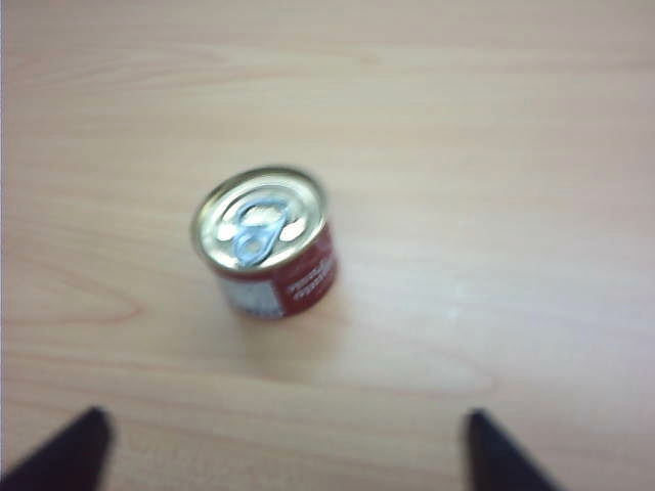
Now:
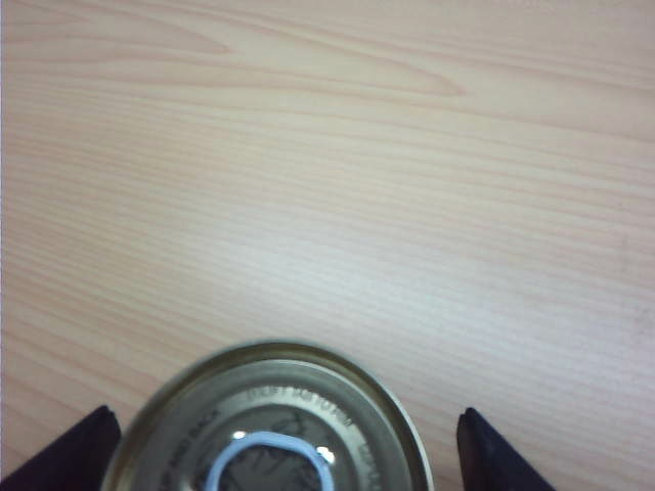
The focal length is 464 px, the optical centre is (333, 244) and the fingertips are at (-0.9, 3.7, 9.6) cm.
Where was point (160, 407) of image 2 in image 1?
[219, 190]
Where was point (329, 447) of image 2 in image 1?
[288, 199]
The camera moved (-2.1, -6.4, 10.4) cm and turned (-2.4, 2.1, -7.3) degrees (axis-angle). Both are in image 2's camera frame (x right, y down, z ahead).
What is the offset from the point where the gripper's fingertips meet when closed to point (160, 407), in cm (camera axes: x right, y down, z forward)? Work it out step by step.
Same point in image 1: (219, 190)
Lens distortion: small
With the camera's turn undone = (219, 190) rotated by (2.4, -2.1, 7.3) degrees = (209, 154)
Parallax in y = 154 - 407 = -253 px
Pixels from centre = 154 - 244 = -90 px
Depth = (focal length × move down - pixels from centre × move ahead) / parallax = (464 × (-6.4) - (-90) × 10.4) / (-253) = (-2969.6 - (-936)) / (-253) = -2033.6 / (-253) = 8.0 cm
Right of the camera = (x - centre x) × depth / focal length = (160 - 333) × 8.0 / 464 = -3.0 cm
Down from the camera = (y - centre y) × depth / focal length = (407 - 244) × 8.0 / 464 = 2.8 cm
Offset = (right, down, depth) - fingertips = (-3.0, 2.8, 8.0) - (-0.9, 3.7, 9.6) = (-2.1, -0.9, -1.6) cm
Between the fingers? maybe
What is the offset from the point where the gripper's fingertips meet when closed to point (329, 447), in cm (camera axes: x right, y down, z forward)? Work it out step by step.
Same point in image 1: (288, 199)
Lens distortion: small
With the camera's turn undone = (288, 199) rotated by (2.4, -2.1, 7.3) degrees = (278, 173)
Parallax in y = 173 - 447 = -274 px
Pixels from centre = 173 - 244 = -71 px
Depth = (focal length × move down - pixels from centre × move ahead) / parallax = (464 × (-6.4) - (-71) × 10.4) / (-274) = (-2969.6 - (-738.4)) / (-274) = -2231.2 / (-274) = 8.1 cm
Right of the camera = (x - centre x) × depth / focal length = (329 - 333) × 8.1 / 464 = -0.1 cm
Down from the camera = (y - centre y) × depth / focal length = (447 - 244) × 8.1 / 464 = 3.5 cm
Offset = (right, down, depth) - fingertips = (-0.1, 3.5, 8.1) - (-0.9, 3.7, 9.6) = (0.8, -0.2, -1.5) cm
Between the fingers? yes
